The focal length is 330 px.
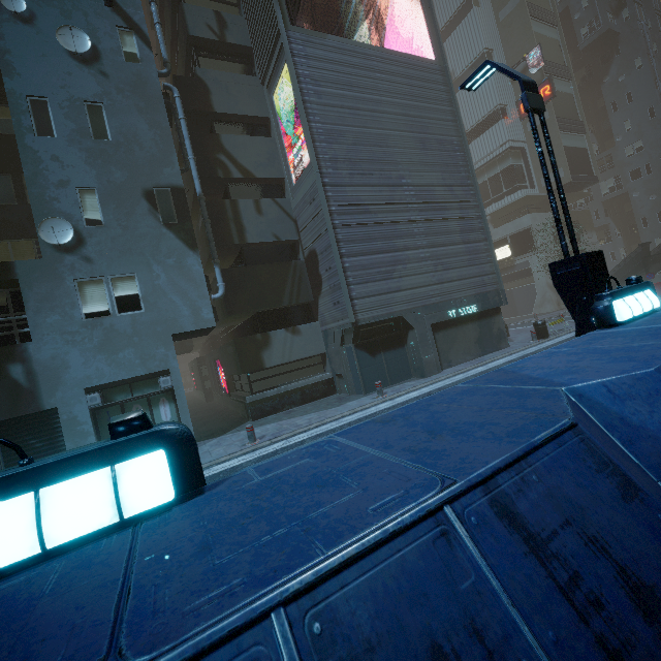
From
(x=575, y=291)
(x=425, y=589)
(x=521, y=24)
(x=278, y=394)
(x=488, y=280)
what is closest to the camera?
(x=425, y=589)

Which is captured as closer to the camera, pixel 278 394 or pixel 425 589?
pixel 425 589

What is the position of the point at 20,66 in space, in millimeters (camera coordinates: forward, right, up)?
(10430, -9794, 8327)

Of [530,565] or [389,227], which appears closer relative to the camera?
[530,565]

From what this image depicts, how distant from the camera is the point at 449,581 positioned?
3.46 ft

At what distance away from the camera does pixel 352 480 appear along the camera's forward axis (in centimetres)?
154

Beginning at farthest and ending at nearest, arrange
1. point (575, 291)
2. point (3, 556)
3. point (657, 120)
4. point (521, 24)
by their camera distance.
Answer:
point (657, 120) → point (521, 24) → point (575, 291) → point (3, 556)

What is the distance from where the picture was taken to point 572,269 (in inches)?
209

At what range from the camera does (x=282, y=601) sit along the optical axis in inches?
36.8

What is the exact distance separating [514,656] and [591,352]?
2.78 m

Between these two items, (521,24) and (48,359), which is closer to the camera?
(48,359)

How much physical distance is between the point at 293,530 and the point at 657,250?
40027 millimetres

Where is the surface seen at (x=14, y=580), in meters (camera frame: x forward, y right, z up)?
(1.36, -1.30, -1.03)

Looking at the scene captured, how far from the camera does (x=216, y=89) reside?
582 inches

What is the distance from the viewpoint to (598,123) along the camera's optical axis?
153 ft

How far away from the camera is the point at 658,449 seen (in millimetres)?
1884

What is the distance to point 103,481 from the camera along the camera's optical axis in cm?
159

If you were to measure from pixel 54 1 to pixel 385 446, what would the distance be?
17.7 metres

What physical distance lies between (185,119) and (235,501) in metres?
15.1

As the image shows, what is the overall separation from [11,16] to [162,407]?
527 inches

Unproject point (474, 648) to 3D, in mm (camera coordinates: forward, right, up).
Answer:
(954, 416, -917)

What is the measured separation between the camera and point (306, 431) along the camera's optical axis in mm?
10453

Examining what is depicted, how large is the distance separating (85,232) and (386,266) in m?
10.8
